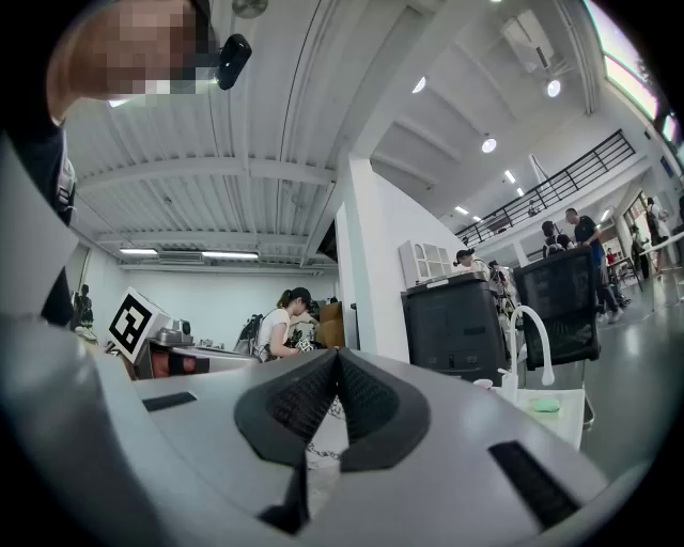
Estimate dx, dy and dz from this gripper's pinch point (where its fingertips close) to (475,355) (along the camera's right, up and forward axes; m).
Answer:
(0.724, -0.404, 0.559)

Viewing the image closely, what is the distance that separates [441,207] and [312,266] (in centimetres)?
517.5

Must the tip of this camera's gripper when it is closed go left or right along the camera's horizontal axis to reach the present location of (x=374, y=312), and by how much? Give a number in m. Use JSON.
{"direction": "right", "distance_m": 0.199}

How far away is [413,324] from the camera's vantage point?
1.01m

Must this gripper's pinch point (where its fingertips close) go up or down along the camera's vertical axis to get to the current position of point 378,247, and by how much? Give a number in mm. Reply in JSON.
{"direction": "up", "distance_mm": 214}

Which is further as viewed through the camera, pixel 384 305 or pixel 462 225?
pixel 462 225

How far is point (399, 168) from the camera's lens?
463.8 centimetres

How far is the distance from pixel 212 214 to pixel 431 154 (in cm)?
612.2

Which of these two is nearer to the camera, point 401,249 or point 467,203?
point 401,249

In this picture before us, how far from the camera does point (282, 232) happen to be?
10.306 feet

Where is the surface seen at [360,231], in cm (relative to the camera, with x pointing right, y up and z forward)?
(12.9, 27.3, 109.5)

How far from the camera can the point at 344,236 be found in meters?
2.15

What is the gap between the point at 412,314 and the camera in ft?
3.38

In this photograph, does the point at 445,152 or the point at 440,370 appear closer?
the point at 440,370

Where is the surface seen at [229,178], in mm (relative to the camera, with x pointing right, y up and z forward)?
(-1494, 1215, 1710)

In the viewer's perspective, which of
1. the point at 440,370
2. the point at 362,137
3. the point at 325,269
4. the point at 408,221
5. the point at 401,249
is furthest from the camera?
the point at 325,269

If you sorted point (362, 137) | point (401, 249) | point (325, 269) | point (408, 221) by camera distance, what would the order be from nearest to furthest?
point (362, 137) → point (401, 249) → point (408, 221) → point (325, 269)

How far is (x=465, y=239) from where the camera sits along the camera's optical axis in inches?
198.26

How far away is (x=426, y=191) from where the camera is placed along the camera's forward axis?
5.60m

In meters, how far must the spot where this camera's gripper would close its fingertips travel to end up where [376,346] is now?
0.88

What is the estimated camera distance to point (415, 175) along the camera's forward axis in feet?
16.21

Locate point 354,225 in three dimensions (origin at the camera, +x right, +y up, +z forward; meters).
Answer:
(0.091, 0.336, 1.184)

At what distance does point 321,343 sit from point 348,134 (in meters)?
2.52

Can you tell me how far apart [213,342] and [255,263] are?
2.36 m

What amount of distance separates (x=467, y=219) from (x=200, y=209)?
7819 mm

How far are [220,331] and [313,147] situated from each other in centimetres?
440.0

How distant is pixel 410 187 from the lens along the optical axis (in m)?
5.41
